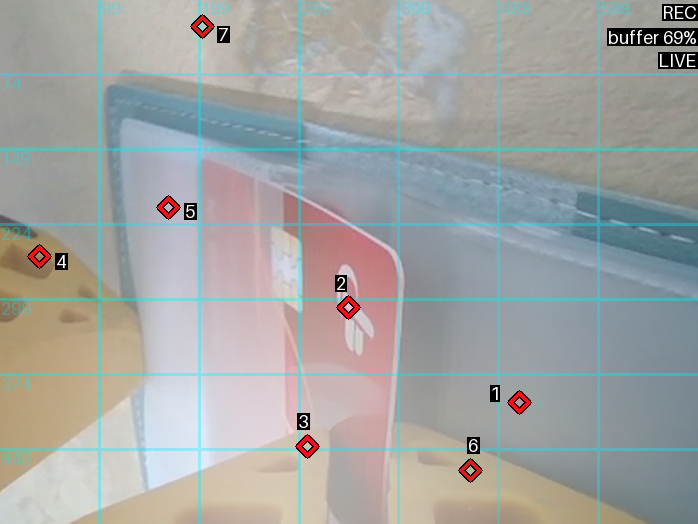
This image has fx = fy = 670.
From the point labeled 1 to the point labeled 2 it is 2.4 cm.
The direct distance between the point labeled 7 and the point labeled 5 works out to 3.4 cm.
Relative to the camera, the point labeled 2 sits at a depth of 8.3 cm.
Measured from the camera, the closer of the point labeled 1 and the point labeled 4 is the point labeled 1.
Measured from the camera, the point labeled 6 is 7.9 cm away.
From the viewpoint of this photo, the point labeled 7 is 11.2 cm away.
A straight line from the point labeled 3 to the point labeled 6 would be 2.0 cm long.
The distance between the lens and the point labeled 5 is 12.6 cm.
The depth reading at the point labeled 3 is 8.5 cm.
